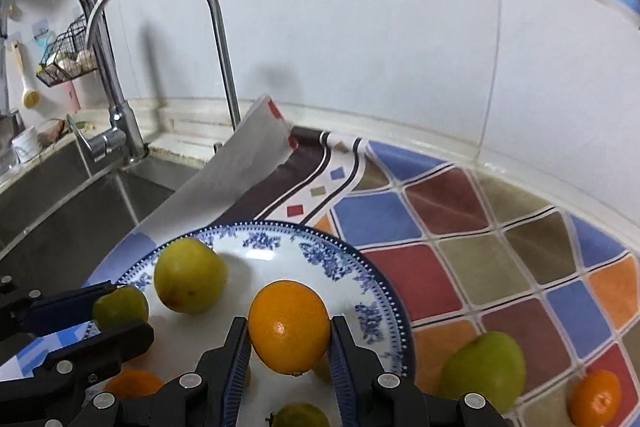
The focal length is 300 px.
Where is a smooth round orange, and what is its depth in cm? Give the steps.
Pixel: (288, 318)
Endpoints: (248, 329), (329, 326)
Apparent size = sqrt((329 - 248)**2 + (329 - 326)**2) = 81 px
True size ~ 3.1 cm
Depth = focal length * true size / apparent size = 300 * 3.1 / 81 = 11.5 cm
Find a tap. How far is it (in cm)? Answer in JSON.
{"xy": [232, 113], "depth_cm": 26.1}
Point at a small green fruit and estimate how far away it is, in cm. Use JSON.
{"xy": [490, 366], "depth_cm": 10.8}
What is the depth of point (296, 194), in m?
0.290
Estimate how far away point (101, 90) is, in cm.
58.2
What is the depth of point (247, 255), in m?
0.227
